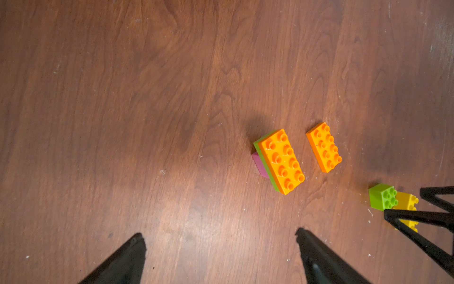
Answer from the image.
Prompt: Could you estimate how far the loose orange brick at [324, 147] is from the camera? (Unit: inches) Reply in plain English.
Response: Along the camera's viewing axis, the loose orange brick at [324, 147] is 8.9 inches out.

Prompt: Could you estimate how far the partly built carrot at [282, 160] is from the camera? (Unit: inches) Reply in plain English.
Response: Along the camera's viewing axis, the partly built carrot at [282, 160] is 7.0 inches out.

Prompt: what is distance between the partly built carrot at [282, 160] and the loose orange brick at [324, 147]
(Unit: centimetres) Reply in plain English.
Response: Measured point to point, the partly built carrot at [282, 160] and the loose orange brick at [324, 147] are 9.4 centimetres apart.

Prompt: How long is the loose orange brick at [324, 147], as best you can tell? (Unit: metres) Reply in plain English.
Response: Taking its longest dimension, the loose orange brick at [324, 147] measures about 0.064 metres.

